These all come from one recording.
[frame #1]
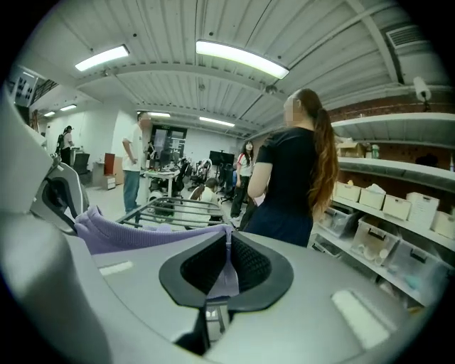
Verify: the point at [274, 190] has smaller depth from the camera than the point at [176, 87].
Yep.
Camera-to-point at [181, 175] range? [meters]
The camera is 2.37 meters from the point at [181, 175].
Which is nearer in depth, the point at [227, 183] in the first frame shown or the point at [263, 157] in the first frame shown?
That's the point at [263, 157] in the first frame shown.
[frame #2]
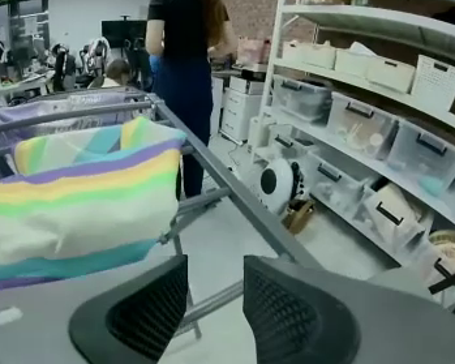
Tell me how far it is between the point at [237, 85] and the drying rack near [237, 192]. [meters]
Somewhere around 2.15 meters.
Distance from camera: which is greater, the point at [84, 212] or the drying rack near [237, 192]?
I'd go with the drying rack near [237, 192].
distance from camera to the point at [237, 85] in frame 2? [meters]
The depth is 2.08 meters.
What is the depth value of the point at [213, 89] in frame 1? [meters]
Roughly 2.14 meters.
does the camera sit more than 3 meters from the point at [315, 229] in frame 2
Nope.
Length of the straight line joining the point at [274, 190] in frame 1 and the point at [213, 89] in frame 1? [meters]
Around 2.82 meters, point to point.
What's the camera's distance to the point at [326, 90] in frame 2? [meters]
The depth is 1.26 meters.
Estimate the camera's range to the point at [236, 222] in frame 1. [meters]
I'd say 2.08 meters.
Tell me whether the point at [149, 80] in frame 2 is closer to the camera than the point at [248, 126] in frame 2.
Nope.
